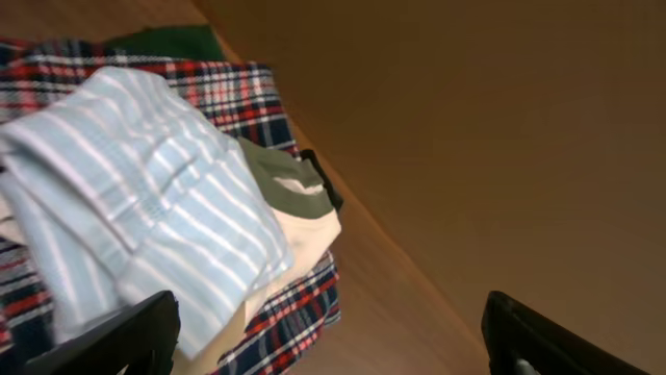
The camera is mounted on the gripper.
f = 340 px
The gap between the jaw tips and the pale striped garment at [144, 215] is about 4 inches.
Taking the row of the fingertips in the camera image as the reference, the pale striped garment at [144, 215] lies above it.
